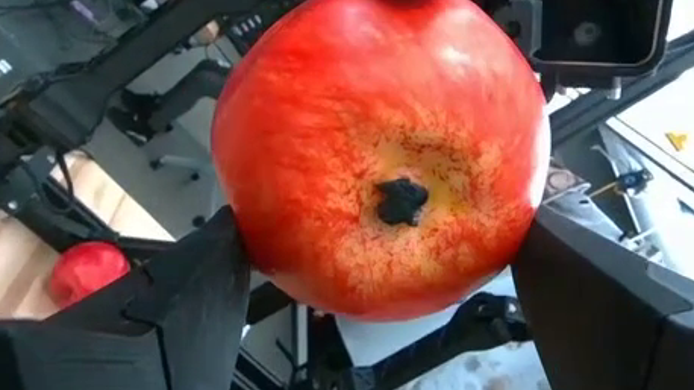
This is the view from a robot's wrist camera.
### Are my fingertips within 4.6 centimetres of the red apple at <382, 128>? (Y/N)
Y

